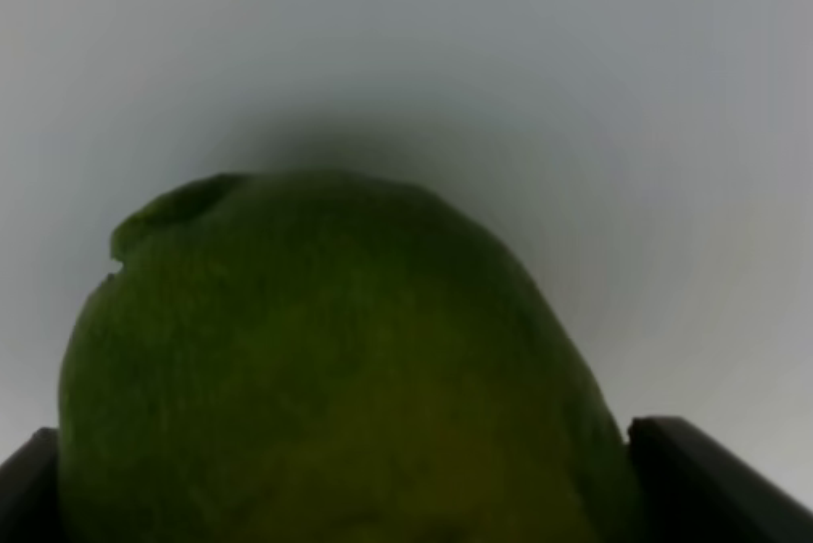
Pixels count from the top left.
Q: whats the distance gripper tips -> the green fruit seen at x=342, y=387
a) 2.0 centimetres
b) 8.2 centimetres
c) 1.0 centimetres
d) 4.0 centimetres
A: d
